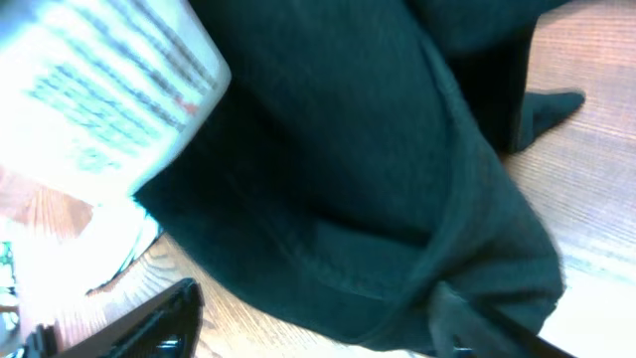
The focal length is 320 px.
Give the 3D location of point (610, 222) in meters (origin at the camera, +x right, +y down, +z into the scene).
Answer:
(0.233, 0.035, 0.252)

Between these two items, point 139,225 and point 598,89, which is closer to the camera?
point 598,89

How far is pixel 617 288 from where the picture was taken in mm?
232

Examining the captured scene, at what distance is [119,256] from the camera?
1.589ft

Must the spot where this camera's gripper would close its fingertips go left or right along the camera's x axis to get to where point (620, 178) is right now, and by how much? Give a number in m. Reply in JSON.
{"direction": "right", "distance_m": 0.252}

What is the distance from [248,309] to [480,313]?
1.066ft

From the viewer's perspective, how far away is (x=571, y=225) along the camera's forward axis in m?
0.262

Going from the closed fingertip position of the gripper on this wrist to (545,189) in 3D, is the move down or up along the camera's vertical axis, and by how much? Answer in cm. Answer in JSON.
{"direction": "up", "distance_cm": 2.4}

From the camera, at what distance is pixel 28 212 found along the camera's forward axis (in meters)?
0.702

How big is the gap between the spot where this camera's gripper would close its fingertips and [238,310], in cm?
30.0

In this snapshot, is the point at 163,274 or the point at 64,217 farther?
the point at 64,217

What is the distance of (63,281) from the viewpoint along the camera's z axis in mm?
523

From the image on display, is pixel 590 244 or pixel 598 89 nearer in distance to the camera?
pixel 590 244

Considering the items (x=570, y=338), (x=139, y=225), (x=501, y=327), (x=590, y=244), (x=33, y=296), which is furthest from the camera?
(x=33, y=296)

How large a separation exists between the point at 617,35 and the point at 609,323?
28.4 centimetres

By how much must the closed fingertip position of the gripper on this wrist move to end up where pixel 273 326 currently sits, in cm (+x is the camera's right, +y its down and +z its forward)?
(-4.3, 11.9, 23.6)

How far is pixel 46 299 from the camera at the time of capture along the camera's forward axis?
20.45 inches

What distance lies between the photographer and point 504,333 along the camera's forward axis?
0.061 meters

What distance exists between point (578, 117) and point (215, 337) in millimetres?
431

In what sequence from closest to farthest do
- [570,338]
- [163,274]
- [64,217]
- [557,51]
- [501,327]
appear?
1. [501,327]
2. [570,338]
3. [557,51]
4. [163,274]
5. [64,217]

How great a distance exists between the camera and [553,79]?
0.330 metres

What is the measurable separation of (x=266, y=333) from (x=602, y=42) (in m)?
0.456

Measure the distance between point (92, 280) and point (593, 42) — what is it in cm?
71.4

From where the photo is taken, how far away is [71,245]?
0.564m

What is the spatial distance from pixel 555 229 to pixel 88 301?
59.2cm

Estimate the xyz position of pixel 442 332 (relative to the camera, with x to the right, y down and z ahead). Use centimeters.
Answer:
(3.4, 4.2, 8.6)

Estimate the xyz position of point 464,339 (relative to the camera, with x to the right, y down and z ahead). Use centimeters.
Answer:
(3.5, 3.8, 7.5)
